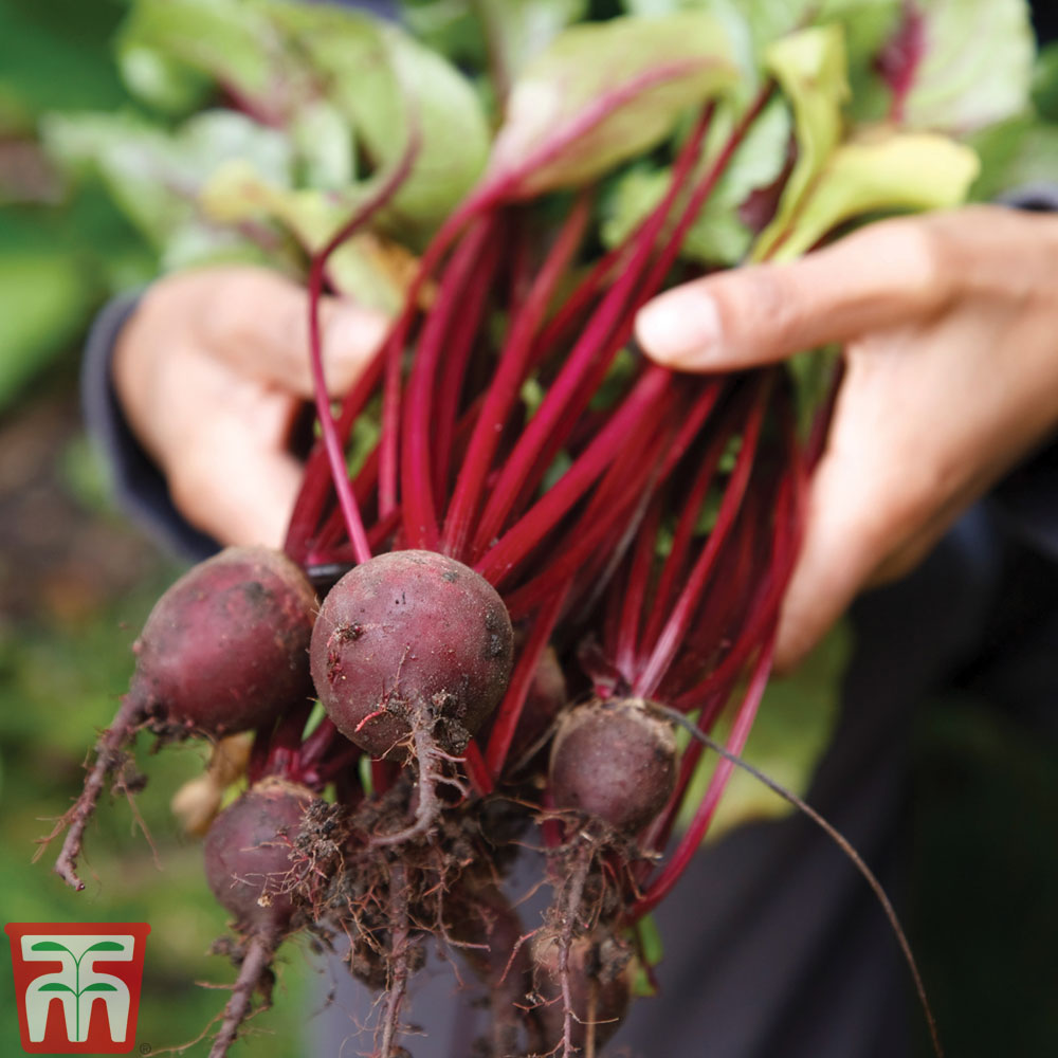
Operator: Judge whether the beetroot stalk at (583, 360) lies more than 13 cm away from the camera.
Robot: Yes
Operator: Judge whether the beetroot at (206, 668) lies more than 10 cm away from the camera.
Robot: Yes
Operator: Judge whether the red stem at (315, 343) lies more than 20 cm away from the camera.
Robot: Yes
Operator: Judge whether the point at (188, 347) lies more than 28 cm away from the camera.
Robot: Yes
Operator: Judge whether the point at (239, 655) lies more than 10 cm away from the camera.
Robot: Yes
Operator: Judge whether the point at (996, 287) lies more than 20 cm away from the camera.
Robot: Yes
